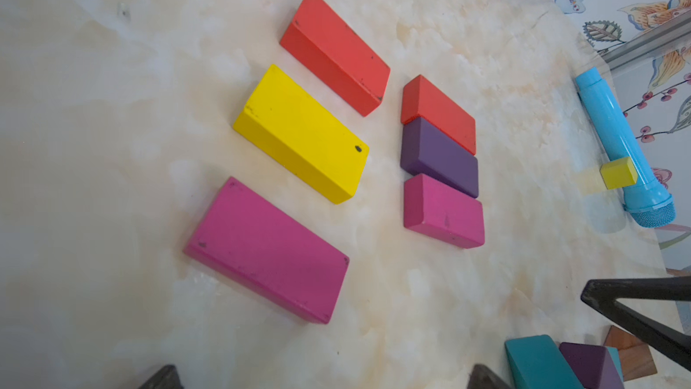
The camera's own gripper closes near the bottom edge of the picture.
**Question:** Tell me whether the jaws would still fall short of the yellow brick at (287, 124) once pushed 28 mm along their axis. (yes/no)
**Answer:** yes

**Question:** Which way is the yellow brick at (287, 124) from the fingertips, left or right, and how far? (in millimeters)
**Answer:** left by 16 mm

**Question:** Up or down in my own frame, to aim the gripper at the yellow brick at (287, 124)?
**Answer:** up

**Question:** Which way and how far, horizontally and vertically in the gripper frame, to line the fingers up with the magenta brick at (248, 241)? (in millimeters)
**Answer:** left by 28 mm, up by 32 mm

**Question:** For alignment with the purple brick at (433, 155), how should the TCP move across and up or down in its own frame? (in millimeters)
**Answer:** right by 65 mm, up by 38 mm

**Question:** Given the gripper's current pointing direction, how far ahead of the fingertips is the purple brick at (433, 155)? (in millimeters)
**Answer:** 113 mm

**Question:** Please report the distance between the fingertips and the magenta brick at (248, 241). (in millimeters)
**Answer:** 51 mm

